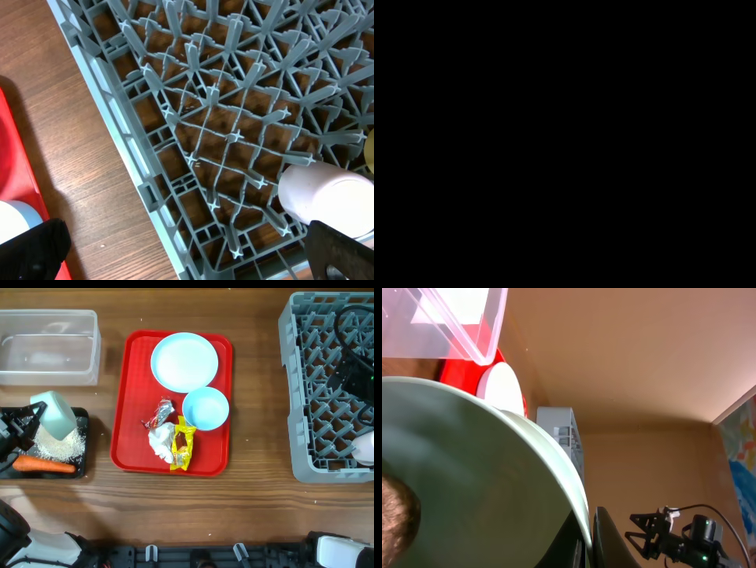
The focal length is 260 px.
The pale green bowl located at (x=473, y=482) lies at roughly 13.0 centimeters from the camera.
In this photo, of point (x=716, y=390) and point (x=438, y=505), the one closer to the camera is point (x=438, y=505).
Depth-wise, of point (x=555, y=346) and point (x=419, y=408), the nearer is point (x=419, y=408).
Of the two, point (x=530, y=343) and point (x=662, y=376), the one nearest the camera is point (x=530, y=343).
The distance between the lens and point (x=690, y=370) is 75.2 centimeters.
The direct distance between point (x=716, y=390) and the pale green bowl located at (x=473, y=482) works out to 92.3 centimeters.
